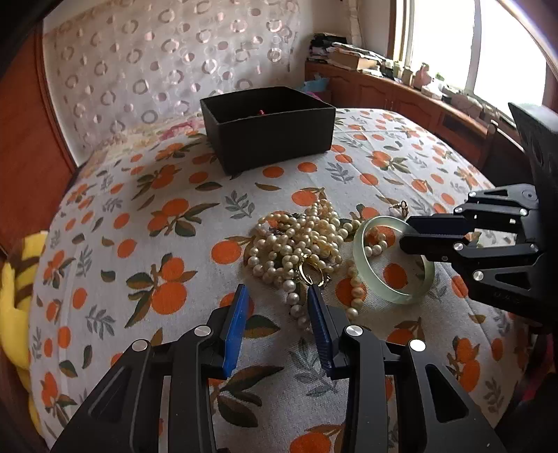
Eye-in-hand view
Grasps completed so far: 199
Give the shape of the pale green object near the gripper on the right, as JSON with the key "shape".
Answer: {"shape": "ring"}
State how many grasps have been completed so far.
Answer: 199 grasps
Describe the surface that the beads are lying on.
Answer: They are on a table with a pale covering patterned with orange blooms and dark leaves.
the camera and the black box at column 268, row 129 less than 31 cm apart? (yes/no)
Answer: Yes
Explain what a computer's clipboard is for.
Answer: It temporarily holds copied or cut data so that it can be pasted somewhere else.
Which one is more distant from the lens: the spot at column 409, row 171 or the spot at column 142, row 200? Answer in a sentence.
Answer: The spot at column 409, row 171 lies farther out.
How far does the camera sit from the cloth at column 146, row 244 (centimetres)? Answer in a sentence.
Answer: It's roughly 15.4 cm from the lens.
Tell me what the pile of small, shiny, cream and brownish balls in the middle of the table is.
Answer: It is a heap of strung beads, like a bead necklace.
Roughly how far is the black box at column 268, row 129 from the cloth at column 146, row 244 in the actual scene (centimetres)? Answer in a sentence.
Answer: It's about 15.0 cm.
